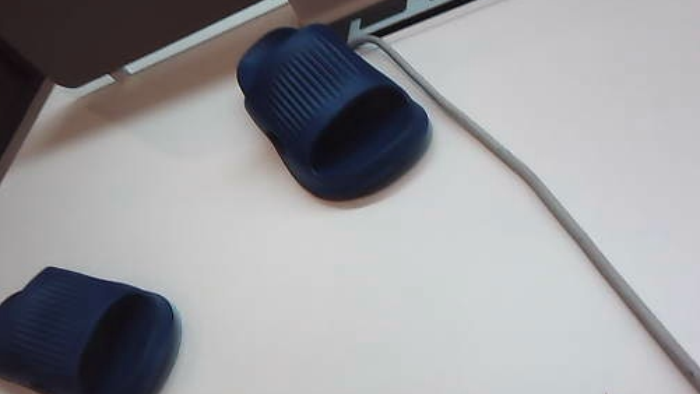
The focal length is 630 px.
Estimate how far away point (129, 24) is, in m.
0.827
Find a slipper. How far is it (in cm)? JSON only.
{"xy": [343, 127], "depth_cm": 51.6}
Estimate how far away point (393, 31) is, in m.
0.614
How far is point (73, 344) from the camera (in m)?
0.504
